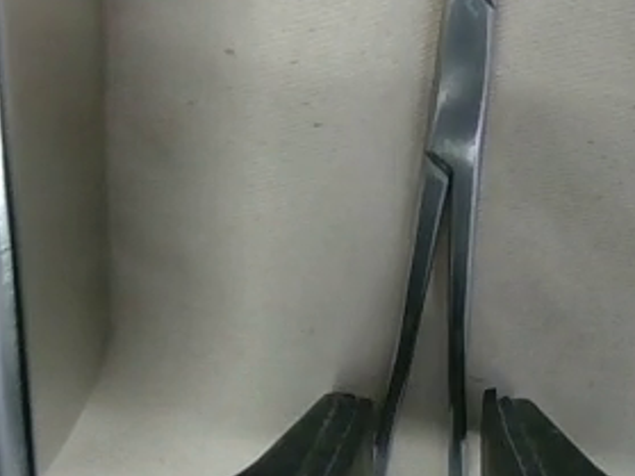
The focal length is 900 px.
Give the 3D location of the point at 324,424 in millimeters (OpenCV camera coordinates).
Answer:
(1, 26, 123)

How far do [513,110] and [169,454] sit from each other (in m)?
0.09

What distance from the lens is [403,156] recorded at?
12.7cm

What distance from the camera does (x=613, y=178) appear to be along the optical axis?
12.3cm

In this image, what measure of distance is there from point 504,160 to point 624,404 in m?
0.05

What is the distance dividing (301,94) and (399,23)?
0.055ft

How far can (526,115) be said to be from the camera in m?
0.12

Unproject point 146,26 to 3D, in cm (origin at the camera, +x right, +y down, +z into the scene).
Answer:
(-2.2, -2.8, 12.5)

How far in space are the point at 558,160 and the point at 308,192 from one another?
3.6 cm

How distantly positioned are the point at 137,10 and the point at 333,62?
0.03 meters

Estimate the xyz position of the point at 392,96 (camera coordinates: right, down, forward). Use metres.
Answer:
(0.010, -0.019, 0.123)

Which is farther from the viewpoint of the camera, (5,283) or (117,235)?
(117,235)

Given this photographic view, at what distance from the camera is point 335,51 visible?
12.2cm

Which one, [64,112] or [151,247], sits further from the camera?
[151,247]

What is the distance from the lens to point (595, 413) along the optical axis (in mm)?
141

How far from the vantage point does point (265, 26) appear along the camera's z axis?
12.2 cm

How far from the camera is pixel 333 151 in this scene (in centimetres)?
12.8

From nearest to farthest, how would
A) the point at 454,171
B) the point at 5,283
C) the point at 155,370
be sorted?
the point at 5,283, the point at 454,171, the point at 155,370

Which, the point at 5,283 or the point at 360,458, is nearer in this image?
the point at 5,283

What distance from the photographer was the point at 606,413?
0.14 metres

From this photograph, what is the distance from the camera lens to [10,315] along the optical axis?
0.10 m

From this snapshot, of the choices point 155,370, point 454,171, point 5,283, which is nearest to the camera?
point 5,283

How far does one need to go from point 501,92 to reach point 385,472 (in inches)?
2.75
